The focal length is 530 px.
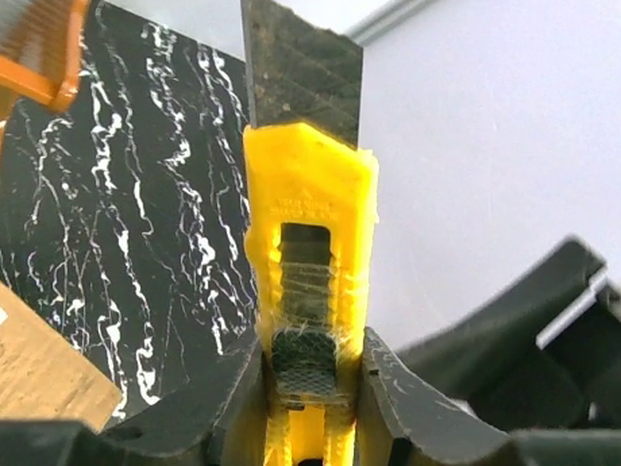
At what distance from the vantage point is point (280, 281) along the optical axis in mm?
104

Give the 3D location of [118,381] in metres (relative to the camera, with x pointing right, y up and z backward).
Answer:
(-0.196, -0.152, -0.529)

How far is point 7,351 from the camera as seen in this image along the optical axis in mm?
281

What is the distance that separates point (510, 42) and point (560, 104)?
127mm

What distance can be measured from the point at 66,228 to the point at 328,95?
0.531 m

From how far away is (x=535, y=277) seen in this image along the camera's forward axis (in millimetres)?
249

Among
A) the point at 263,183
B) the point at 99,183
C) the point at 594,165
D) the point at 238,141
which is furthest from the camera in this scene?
the point at 238,141

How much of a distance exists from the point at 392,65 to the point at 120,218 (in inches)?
21.84

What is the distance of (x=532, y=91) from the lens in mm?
801

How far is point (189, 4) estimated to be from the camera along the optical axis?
2.586ft

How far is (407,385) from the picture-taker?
96mm

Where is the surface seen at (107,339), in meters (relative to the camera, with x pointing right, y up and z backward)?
(-0.210, -0.110, -0.539)

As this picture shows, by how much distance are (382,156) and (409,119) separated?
3.01 inches

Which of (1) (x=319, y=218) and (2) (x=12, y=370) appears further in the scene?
(2) (x=12, y=370)

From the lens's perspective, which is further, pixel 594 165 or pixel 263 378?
pixel 594 165

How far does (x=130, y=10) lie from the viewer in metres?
0.762

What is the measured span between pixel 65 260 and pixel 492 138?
63.6cm

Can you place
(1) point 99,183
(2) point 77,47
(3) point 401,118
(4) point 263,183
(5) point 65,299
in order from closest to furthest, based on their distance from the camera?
(4) point 263,183 < (2) point 77,47 < (5) point 65,299 < (1) point 99,183 < (3) point 401,118

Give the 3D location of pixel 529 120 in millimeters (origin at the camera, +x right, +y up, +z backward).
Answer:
(332, 169, -801)

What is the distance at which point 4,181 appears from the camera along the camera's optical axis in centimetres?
51.8

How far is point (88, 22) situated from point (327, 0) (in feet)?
1.224

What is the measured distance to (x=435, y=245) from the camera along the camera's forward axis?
877mm

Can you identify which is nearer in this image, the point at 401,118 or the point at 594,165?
the point at 594,165
